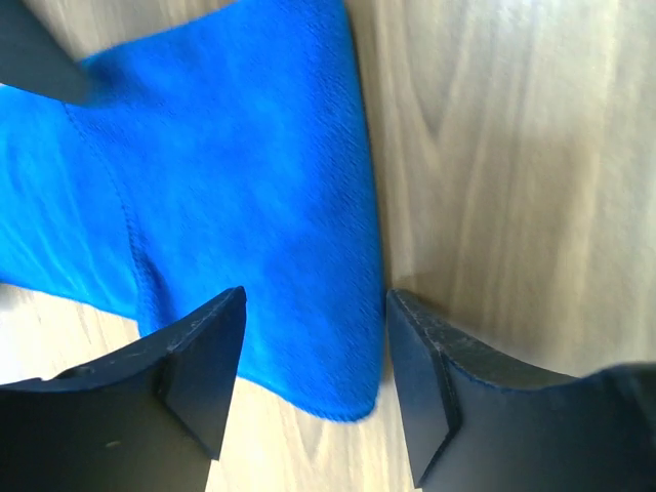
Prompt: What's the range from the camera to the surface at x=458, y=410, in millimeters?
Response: Roughly 75 mm from the viewpoint.

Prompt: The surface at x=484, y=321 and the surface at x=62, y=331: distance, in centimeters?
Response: I'd say 36.9 cm.

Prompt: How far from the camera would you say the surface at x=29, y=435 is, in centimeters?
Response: 5.0 cm.

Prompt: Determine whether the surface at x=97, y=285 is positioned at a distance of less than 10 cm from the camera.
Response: no

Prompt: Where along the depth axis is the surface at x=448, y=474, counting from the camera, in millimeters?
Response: I'd say 83 mm.

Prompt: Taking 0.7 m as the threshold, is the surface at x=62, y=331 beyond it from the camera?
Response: no

